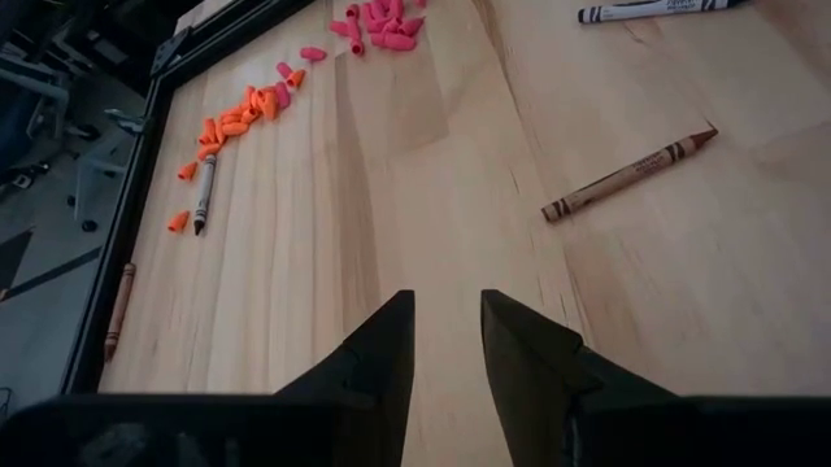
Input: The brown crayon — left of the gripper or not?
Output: No.
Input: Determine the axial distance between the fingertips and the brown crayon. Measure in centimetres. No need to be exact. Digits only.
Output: 12
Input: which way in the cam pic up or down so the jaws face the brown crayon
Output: up
